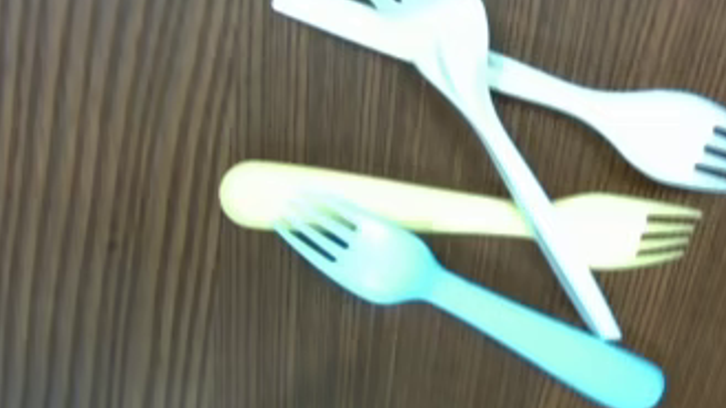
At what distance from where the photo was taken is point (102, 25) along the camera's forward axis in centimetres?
21.2

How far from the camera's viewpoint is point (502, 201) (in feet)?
0.78

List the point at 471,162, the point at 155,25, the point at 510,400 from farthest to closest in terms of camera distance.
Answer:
the point at 510,400 > the point at 471,162 > the point at 155,25

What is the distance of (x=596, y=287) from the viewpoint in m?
0.24

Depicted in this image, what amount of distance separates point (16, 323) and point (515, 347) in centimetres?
16.9

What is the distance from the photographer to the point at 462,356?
0.26 meters

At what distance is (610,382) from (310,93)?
149 millimetres

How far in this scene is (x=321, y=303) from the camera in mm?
243

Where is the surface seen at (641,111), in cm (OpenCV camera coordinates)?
(8.7, -2.9, 22.6)

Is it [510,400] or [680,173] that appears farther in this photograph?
[510,400]

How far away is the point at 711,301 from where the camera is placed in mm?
261

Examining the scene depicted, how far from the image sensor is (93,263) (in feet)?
0.76

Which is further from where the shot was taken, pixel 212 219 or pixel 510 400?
pixel 510 400

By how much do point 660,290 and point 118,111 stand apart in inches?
7.68

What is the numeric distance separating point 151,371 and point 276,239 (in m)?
0.06

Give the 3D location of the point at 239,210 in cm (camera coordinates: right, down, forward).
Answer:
(-3.9, 0.2, 22.5)

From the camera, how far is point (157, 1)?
211mm

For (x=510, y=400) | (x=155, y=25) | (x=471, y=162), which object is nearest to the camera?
(x=155, y=25)

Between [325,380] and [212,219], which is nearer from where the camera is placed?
[212,219]

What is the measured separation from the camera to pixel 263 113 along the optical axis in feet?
0.73

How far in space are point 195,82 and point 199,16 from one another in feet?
0.06

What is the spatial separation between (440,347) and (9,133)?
0.514 ft

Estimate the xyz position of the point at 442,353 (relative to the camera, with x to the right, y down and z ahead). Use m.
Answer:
(0.028, 0.054, 0.254)
